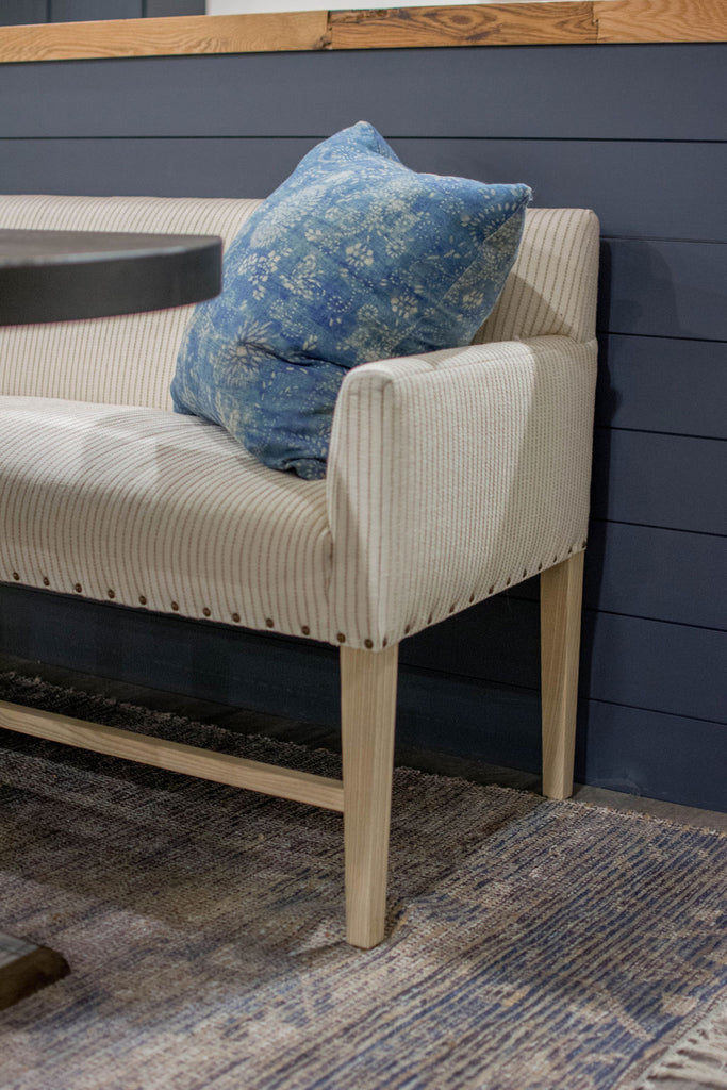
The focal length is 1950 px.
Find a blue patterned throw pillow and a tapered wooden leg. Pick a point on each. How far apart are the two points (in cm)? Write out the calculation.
Blue patterned throw pillow: at (342, 291), depth ≈ 242.1 cm
Tapered wooden leg: at (367, 786), depth ≈ 232.7 cm
Difference in the image plane ≈ 60.4 cm
Depth difference = 242.1 − 232.7 = 9.4 cm
Total distance = √(difference in the image plane² + depth difference²) = √(60.4² + 9.4²) = 61.1 cm
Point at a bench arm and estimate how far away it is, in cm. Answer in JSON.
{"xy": [455, 481], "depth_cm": 237.1}
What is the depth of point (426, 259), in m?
2.409
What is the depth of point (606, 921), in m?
2.441
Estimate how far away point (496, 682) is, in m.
2.948
